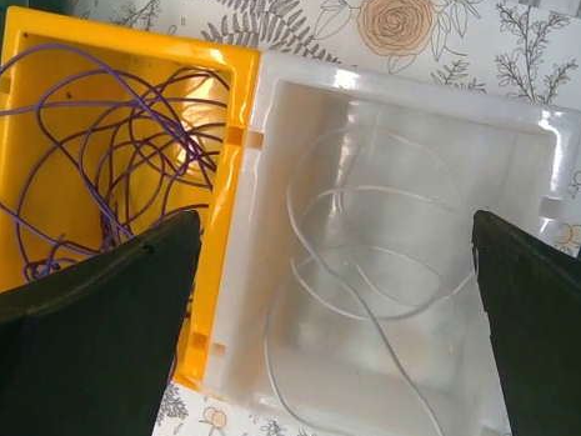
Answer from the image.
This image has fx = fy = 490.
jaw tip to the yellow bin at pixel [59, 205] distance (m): 0.174
